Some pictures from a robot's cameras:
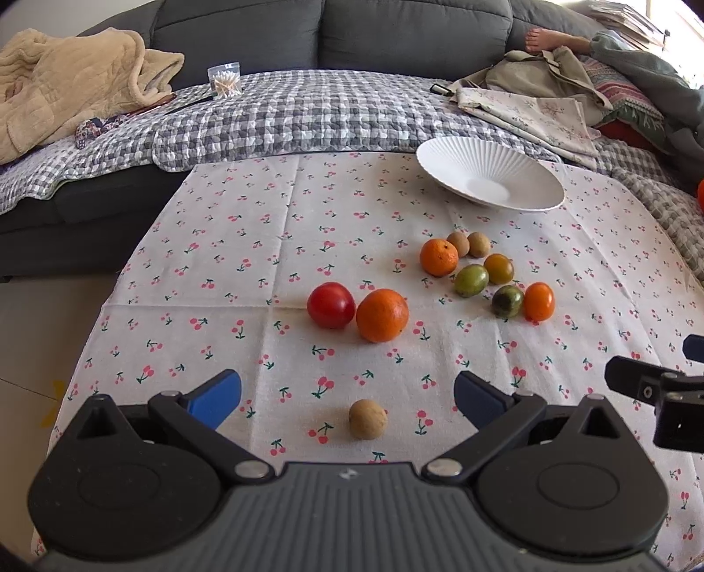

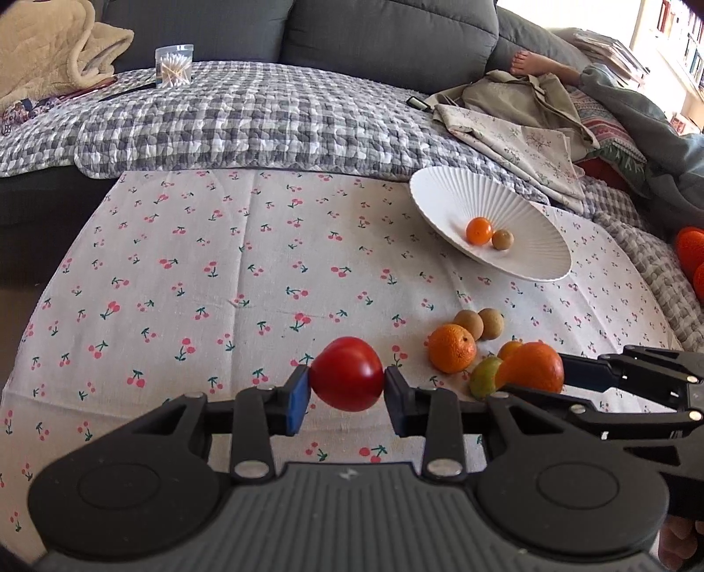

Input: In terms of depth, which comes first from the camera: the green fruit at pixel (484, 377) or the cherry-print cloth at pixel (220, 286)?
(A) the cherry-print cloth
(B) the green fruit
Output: (B) the green fruit
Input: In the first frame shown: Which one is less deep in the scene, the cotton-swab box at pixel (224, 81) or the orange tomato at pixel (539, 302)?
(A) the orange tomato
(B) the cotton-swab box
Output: (A) the orange tomato
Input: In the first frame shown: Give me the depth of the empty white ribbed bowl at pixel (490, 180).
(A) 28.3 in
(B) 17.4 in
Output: (B) 17.4 in
